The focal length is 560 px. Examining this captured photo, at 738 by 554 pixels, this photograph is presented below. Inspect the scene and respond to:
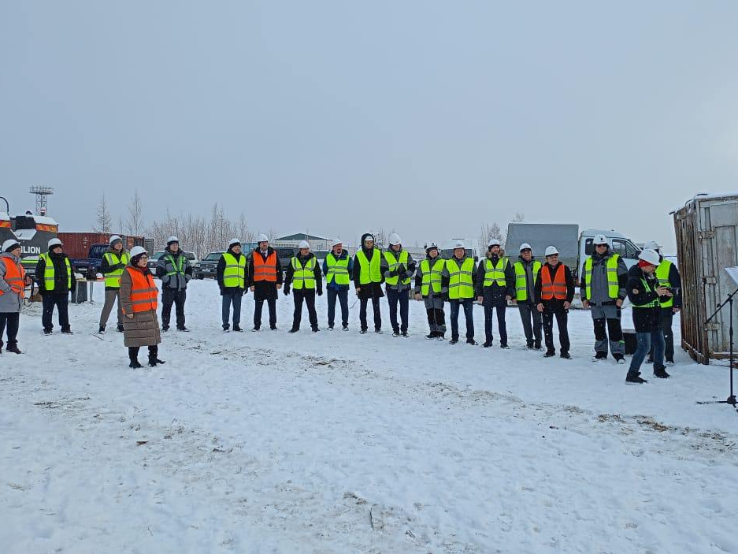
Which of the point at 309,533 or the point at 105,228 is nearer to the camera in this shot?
the point at 309,533

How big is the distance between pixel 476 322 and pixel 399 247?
127 inches

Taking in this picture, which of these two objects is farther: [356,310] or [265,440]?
[356,310]

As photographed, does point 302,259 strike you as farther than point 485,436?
Yes

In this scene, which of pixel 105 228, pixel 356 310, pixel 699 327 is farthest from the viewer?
pixel 105 228

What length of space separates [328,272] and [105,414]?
635 centimetres

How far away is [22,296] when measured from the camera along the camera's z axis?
31.0ft

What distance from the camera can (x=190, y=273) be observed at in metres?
11.7

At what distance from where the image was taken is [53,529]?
339cm

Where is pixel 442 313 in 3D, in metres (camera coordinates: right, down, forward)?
(1.44, 0.71, 10.99)

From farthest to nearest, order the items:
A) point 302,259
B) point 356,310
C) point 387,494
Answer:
1. point 356,310
2. point 302,259
3. point 387,494

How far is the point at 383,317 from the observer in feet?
48.7

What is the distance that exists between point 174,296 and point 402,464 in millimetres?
8297

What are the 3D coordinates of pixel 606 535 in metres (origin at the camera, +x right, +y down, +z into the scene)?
(1.41, 1.53, 3.32)

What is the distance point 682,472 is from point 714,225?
5108 millimetres

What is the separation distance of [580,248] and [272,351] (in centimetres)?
1547

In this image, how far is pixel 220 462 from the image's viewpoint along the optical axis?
4439mm

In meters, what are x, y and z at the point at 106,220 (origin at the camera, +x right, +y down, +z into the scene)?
(-29.42, -6.38, 64.36)

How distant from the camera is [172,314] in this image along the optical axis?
14.5 m

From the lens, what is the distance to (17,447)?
4740 mm

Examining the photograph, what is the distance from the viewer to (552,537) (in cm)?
332

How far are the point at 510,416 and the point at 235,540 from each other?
3.25 meters

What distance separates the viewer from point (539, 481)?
405 cm
